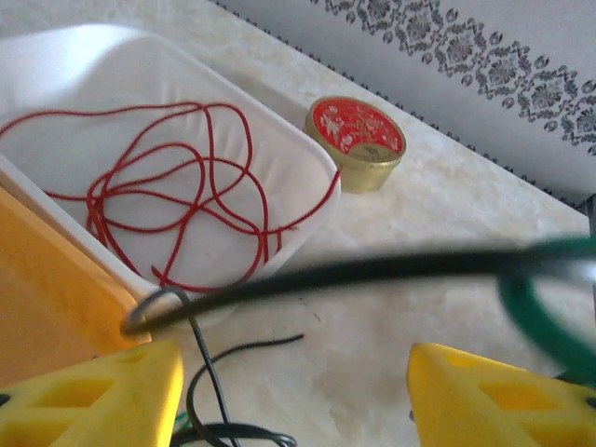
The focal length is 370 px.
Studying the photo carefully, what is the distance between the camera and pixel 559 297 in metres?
0.332

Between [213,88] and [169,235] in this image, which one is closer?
[169,235]

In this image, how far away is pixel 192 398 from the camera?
19.5 centimetres

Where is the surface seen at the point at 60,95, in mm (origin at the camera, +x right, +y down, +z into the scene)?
(-185, -105, 290)

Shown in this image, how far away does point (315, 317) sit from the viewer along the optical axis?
0.254 metres

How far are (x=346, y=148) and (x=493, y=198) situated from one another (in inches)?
7.69

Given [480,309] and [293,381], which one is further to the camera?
[480,309]

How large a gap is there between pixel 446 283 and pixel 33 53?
361mm

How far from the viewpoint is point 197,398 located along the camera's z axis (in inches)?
8.00

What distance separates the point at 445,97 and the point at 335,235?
318 mm

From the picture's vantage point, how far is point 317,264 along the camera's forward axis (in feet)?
0.928

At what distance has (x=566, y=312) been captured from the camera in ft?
1.060

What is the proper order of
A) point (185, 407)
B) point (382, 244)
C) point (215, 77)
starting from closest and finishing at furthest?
point (185, 407) < point (215, 77) < point (382, 244)

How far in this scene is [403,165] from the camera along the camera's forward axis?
0.393 m

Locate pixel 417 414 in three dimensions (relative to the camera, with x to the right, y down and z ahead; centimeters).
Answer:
(3.1, 4.6, 8.8)

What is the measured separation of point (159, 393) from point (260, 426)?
0.469 ft

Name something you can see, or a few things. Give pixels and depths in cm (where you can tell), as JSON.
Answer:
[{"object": "white tray", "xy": [317, 172], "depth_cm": 26.4}, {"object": "red cable", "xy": [165, 177]}]

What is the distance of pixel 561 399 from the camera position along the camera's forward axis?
0.064 m
